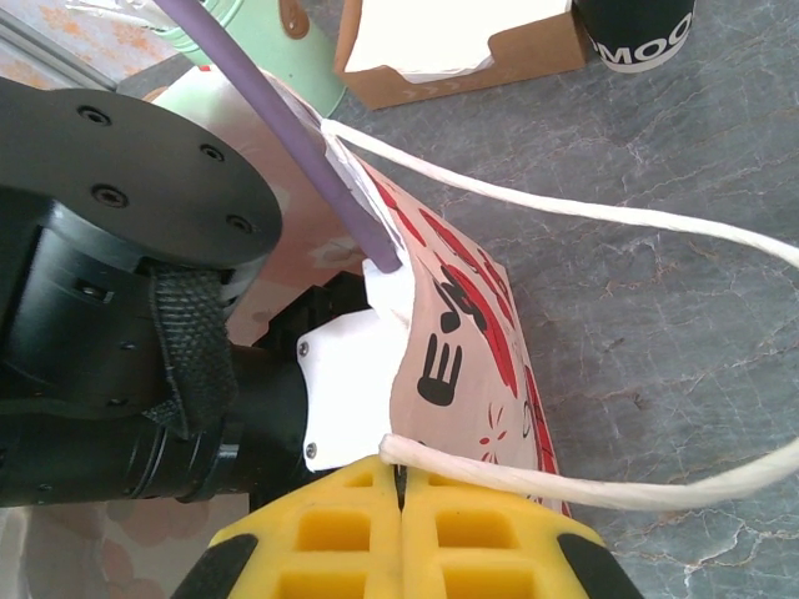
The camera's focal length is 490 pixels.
[request] How far should you strafe to line up with the green cup? No need to be exact. Tell me briefly.
[reply] About 12 cm to the left, I think.
[request] How far is the green cup beyond where the jaws currently end, along the gripper axis? No need to be exact. Answer in a sentence.
[reply] That'd be 41 cm.
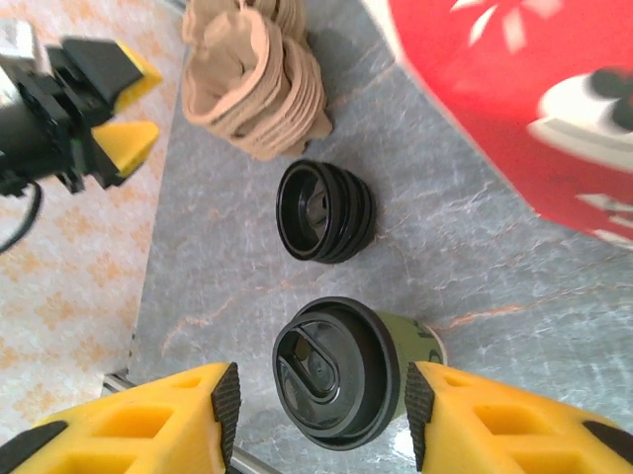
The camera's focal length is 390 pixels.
[request] How far should you strafe to line up with the cup @ (x=341, y=355)? No need to be exact. Tell me briefly.
[reply] About 1 cm to the right, I think.
[request] How far is the cup @ (x=341, y=355) beyond where the jaws currently end, along the gripper axis? No need to be exact. Answer in a sentence.
[reply] That'd be 10 cm.
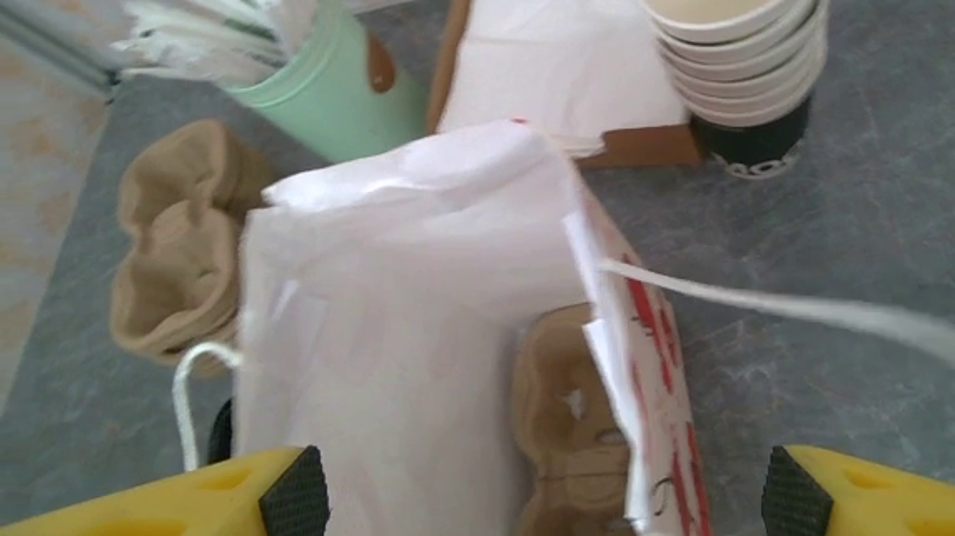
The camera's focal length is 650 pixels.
[request] How far should you strafe to line up with the green cup? No need to be exact. Tell me briefly.
[reply] About 15 cm to the left, I think.
[request] How far is the green cup beyond where the jaws currently end, along the gripper axis? No need to be exact. Answer in a sentence.
[reply] That'd be 41 cm.
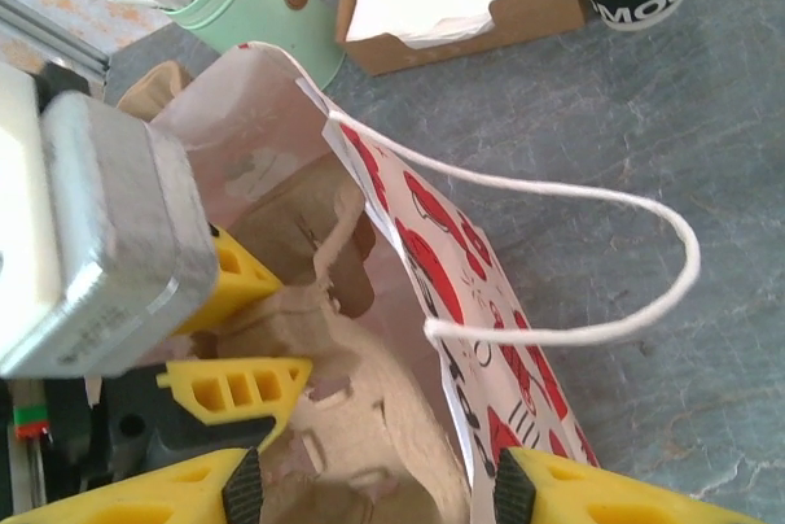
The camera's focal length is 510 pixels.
[request] How far should you strafe to line up with the green cup? No need to be exact. Tell me briefly.
[reply] About 12 cm to the left, I think.
[request] How far is the green cup beyond where the jaws currently end, along the gripper axis? No need to be exact. Answer in a sentence.
[reply] That'd be 42 cm.
